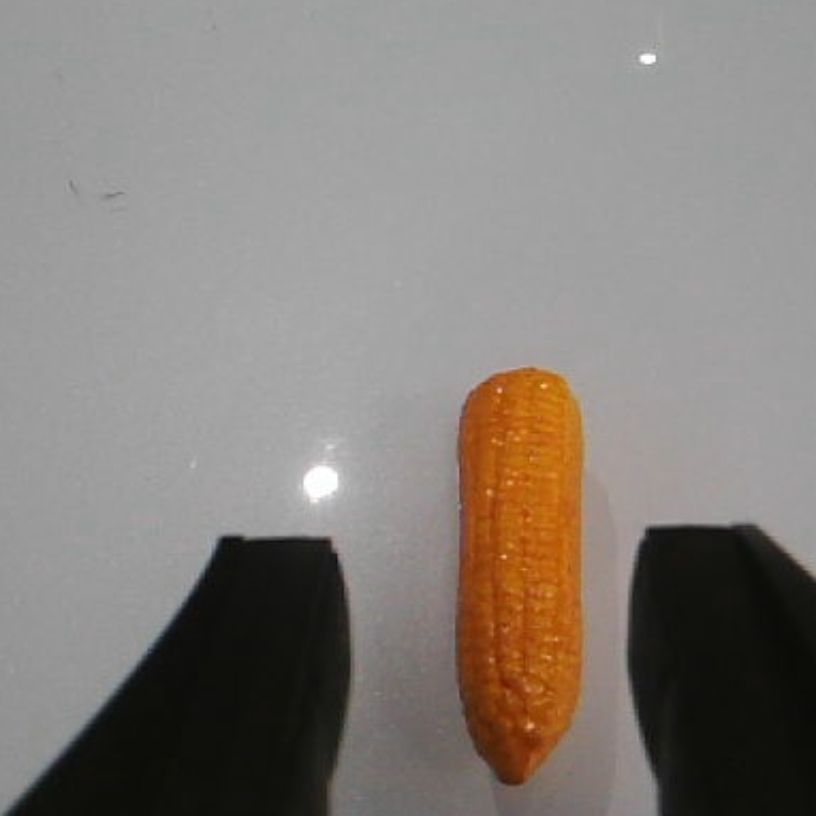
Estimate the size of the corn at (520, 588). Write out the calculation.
Actual size ≈ 13.5 cm
Opposite edges: (520, 370), (520, 782)
Size in the image = 782 − 370 = 412 px
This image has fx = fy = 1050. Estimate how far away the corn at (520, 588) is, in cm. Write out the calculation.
Depth = focal length × actual size / size in the image = 1050 × 13.5 / 412 = 34.4 cm
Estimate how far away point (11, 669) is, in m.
0.358
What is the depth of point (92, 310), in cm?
46.0
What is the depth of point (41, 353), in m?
0.446
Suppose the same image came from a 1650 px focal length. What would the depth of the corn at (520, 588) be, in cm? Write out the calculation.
Depth = focal length × actual size / size in the image = 1650 × 13.5 / 412 = 54.1 cm
